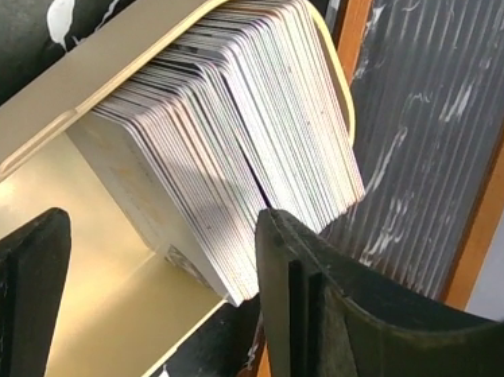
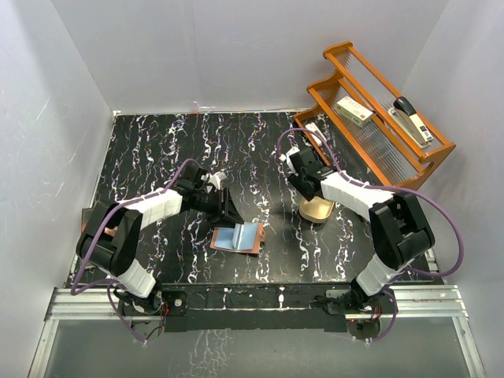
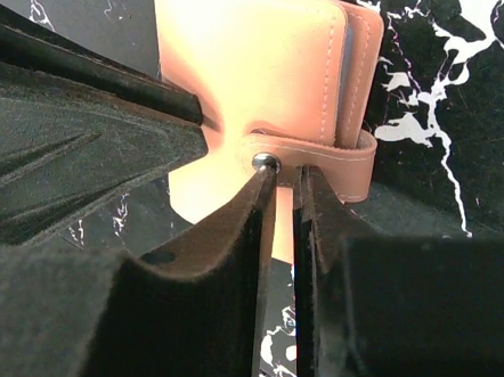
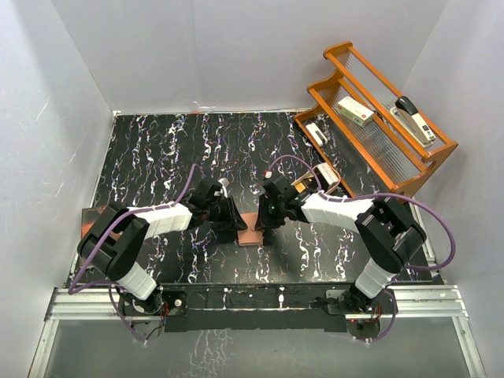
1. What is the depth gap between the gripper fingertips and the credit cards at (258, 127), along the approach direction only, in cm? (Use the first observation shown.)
2.1 cm
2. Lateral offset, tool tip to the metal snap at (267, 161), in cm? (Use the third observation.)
Left 0.6 cm
